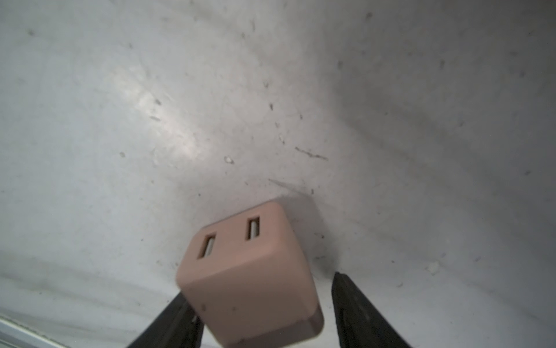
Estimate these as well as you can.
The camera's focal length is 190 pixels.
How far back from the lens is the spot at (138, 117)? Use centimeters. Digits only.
6.6

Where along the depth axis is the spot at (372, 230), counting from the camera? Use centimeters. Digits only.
8.9

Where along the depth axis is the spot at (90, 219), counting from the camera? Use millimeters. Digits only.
80

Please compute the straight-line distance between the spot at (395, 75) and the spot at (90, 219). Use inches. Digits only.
5.0

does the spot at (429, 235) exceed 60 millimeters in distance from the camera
yes

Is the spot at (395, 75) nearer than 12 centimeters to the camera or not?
yes

